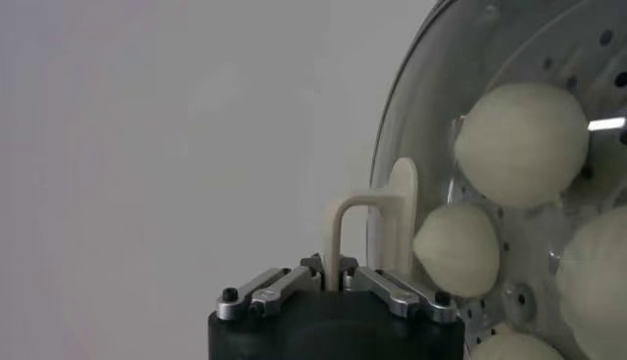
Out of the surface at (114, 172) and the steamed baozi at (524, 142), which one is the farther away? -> The surface at (114, 172) sits farther back.
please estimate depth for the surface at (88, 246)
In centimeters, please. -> Close to 48 cm.
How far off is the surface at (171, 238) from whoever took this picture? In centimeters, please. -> It's about 48 cm away.
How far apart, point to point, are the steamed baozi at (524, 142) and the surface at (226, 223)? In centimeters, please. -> approx 40 cm
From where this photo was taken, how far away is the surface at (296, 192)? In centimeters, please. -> It's roughly 49 cm from the lens.
